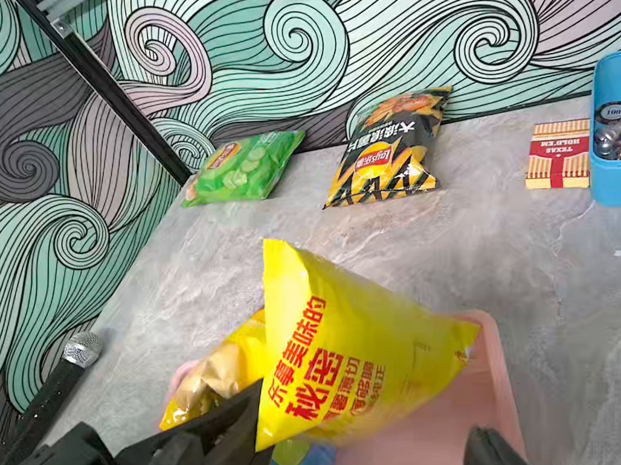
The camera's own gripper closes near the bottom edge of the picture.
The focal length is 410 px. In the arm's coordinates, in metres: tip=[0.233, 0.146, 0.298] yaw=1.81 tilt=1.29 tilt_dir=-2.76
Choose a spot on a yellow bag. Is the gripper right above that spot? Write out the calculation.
Yellow bag: at (233, 366)
Spot straight below the gripper: below the picture
Error right in the picture ≈ -0.097 m
Error up in the picture ≈ 0.078 m
Picture right, in the arm's axes = (cos(yaw), sin(yaw)) = (cos(1.81), sin(1.81)) = (-0.237, 0.972)
Picture up, in the arm's axes = (-sin(yaw), cos(yaw)) = (-0.972, -0.237)
Move = error right × picture right + error up × picture up = -0.097 × (-0.237, 0.972) + 0.078 × (-0.972, -0.237) = (-0.053, -0.113) m
New position = tip + move = (0.233, 0.146) + (-0.053, -0.113) = (0.180, 0.033) m
Distance to move = √((-0.053)² + (-0.113)²) = 0.125 m
Lined up (within 0.02 m)? 0.125 ≥ 0.02, so no
